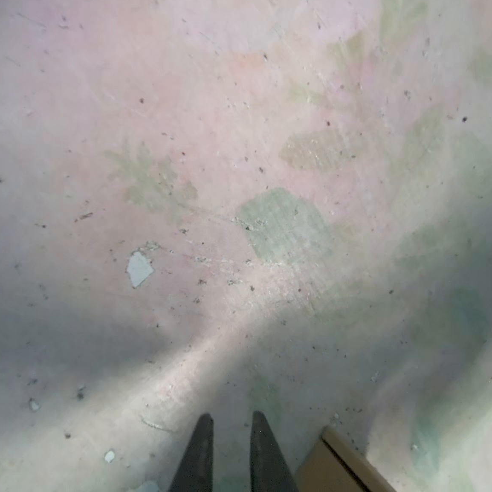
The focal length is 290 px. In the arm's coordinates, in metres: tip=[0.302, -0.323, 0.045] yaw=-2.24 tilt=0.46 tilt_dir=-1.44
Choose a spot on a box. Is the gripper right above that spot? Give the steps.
Box: pixel (331, 467)
Going straight down, the gripper lands at: (200, 373)
Error right in the picture ≈ 0.059 m
Error up in the picture ≈ -0.047 m
Picture right, in the arm's axes = (cos(yaw), sin(yaw)) = (cos(-2.24), sin(-2.24)) = (-0.620, -0.784)
Picture up, in the arm's axes = (-sin(yaw), cos(yaw)) = (0.784, -0.620)
Move = error right · picture right + error up · picture up = 0.059 · (-0.620, -0.784) + (-0.047) · (0.784, -0.620) = (-0.073, -0.017) m
New position = tip + move = (0.302, -0.323) + (-0.073, -0.017) = (0.229, -0.340) m
Distance to move = √((-0.073)² + (-0.017)²) = 0.075 m
Lined up (within 0.02 m)? 0.075 ≥ 0.02, so no
